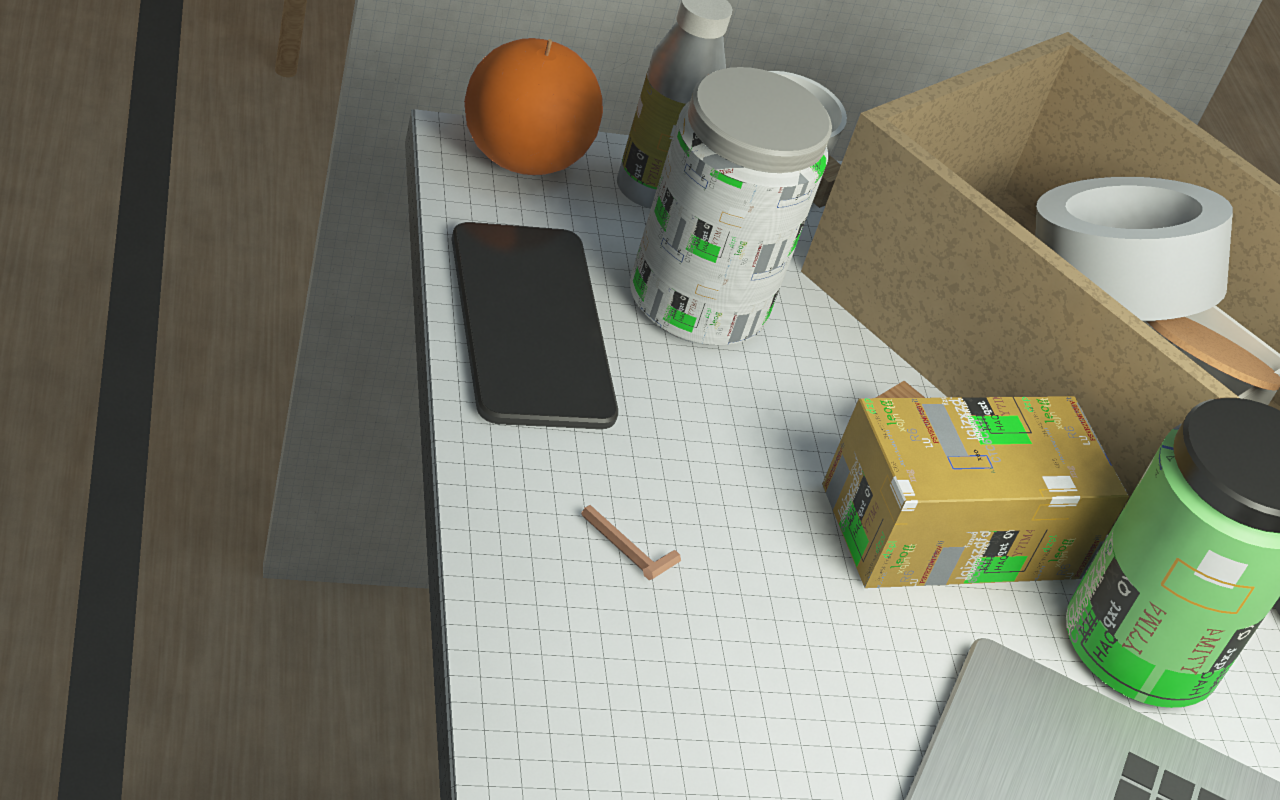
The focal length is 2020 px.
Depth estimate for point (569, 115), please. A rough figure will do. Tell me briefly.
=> Looks like 119 centimetres.
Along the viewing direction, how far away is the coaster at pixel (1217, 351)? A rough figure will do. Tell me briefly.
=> 114 centimetres from the camera.
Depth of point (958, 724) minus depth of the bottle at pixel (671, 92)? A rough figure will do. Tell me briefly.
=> Roughly -20 centimetres.
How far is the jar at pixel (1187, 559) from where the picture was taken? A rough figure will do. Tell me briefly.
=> 97 centimetres, roughly.
